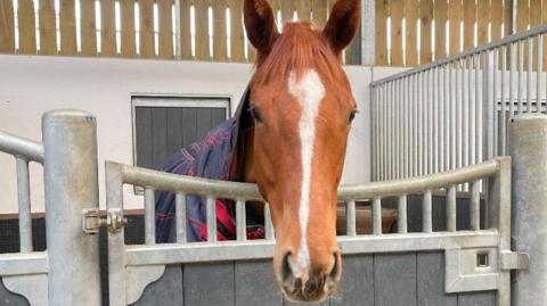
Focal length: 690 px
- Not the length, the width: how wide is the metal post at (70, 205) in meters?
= 0.13
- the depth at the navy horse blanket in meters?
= 2.45
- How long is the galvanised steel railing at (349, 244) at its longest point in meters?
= 1.21
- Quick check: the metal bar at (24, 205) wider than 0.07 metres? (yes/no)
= No.
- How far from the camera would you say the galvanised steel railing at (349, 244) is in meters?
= 2.08
